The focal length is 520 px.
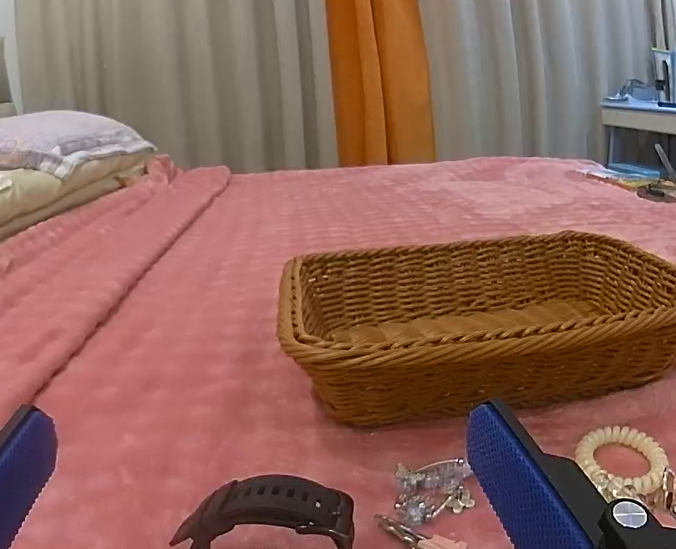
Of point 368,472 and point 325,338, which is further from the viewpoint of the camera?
point 325,338

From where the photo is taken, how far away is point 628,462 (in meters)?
0.229

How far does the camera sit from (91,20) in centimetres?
184.0

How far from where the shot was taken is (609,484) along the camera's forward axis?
208 mm

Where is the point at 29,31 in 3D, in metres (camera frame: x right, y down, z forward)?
(-1.356, -1.113, 1.828)

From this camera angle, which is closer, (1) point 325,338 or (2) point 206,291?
(1) point 325,338

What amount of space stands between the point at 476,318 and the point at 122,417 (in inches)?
10.74

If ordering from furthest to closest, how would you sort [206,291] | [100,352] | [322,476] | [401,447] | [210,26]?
[210,26] → [206,291] → [100,352] → [401,447] → [322,476]

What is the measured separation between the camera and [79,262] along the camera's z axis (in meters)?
0.595

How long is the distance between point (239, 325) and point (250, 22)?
5.992ft

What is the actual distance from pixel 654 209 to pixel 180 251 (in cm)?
80.1

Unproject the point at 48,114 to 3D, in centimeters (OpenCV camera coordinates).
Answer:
(-69.9, -39.6, 107.5)

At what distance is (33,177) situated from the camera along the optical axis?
729mm

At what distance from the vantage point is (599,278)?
40.8 cm

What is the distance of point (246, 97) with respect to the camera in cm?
197.7

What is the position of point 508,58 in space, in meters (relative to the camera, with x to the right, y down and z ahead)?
(0.768, -0.924, 2.019)

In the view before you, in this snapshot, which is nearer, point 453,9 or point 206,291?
point 206,291

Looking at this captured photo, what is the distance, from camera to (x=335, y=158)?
6.874ft

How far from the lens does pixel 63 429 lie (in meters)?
0.275

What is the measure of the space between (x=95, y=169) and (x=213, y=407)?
0.844 metres

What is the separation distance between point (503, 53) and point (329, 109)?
2.674 ft

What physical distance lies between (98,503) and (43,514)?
29mm

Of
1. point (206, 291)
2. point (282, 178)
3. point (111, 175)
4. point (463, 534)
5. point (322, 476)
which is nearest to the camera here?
point (463, 534)
